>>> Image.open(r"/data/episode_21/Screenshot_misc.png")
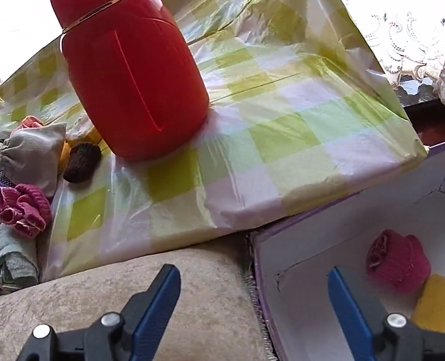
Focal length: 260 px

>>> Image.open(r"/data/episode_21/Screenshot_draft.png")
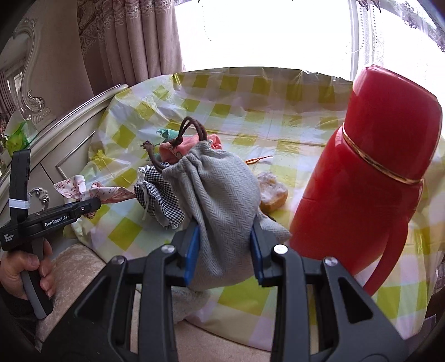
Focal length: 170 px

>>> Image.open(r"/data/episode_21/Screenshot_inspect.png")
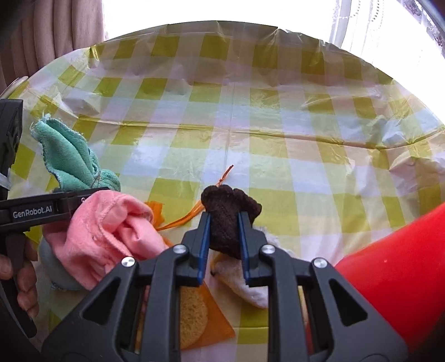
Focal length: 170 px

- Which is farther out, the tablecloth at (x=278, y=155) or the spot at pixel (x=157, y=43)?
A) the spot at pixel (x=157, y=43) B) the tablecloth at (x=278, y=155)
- A
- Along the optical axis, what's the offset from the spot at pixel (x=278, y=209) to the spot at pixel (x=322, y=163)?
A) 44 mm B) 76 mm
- A
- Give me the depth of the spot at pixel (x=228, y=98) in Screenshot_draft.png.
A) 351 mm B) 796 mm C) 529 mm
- C
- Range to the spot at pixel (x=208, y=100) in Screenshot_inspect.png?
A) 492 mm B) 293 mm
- B
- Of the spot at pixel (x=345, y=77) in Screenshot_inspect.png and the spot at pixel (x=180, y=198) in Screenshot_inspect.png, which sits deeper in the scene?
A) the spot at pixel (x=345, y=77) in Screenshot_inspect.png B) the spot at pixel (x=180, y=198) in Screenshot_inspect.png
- A
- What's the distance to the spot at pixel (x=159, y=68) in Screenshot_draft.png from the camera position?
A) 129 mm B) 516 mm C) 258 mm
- B
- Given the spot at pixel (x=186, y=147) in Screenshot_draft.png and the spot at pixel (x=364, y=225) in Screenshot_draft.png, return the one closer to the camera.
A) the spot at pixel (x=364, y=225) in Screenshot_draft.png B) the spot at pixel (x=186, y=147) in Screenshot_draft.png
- A
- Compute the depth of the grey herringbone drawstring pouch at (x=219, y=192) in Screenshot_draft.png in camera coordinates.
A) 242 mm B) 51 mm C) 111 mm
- C
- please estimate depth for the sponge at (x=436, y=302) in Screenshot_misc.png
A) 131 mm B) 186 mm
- B
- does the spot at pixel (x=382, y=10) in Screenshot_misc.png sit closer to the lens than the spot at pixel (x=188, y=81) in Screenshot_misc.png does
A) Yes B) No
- B
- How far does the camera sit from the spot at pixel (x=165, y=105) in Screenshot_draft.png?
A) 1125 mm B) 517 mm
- B
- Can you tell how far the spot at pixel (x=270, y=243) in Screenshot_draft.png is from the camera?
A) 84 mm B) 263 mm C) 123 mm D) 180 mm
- A
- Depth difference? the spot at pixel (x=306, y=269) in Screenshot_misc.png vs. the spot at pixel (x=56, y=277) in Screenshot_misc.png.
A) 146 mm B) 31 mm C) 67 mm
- C
